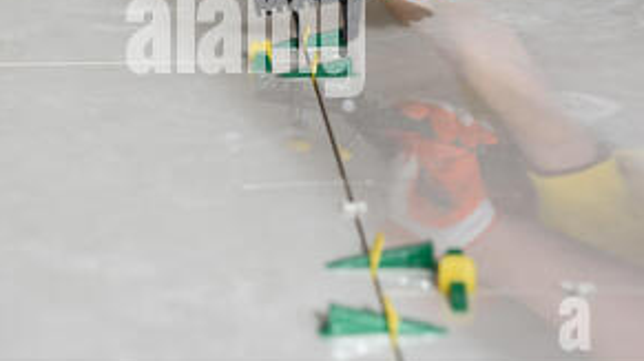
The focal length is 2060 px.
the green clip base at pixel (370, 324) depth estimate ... 134.3 centimetres
